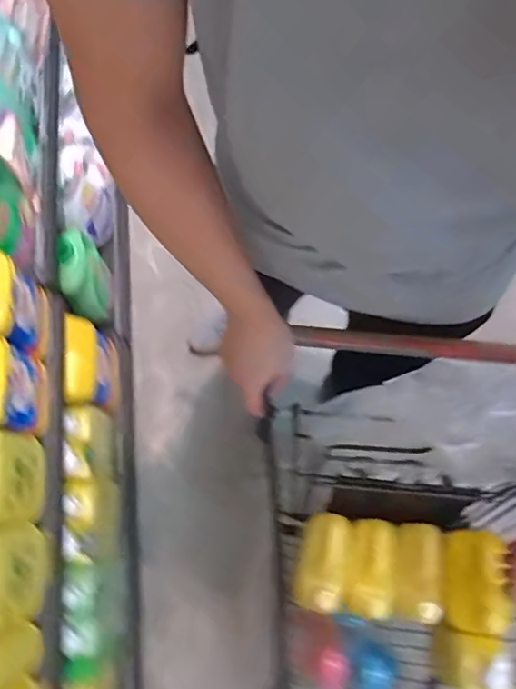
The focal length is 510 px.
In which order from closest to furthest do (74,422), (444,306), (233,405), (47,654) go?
(444,306), (47,654), (74,422), (233,405)

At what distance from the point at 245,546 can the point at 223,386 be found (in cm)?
46.2

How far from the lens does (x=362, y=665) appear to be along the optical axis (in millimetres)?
737

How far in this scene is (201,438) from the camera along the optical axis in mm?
1517

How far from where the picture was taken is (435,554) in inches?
32.60

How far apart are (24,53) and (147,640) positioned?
143.2cm

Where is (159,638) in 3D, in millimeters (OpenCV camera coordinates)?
(-251, 747, 1309)

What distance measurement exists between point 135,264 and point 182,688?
51.08 inches

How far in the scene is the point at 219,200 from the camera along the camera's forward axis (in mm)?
477

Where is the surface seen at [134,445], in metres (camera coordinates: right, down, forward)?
(-0.349, 0.287, 1.459)

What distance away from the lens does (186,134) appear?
426 millimetres

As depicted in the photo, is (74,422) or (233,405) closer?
(74,422)

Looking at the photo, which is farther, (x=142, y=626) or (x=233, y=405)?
(x=233, y=405)

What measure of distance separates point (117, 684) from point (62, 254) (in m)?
1.01

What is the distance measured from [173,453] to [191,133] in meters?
1.18

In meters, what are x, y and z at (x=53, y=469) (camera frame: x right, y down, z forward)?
(-0.417, 0.254, 1.048)

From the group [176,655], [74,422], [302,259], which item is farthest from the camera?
[176,655]

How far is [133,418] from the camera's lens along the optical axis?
1460 millimetres

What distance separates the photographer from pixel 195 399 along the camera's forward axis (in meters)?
1.55

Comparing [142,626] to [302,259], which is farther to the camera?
[142,626]

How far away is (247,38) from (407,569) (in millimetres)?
783

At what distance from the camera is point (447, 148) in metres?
0.32

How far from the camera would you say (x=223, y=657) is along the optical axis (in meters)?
1.31
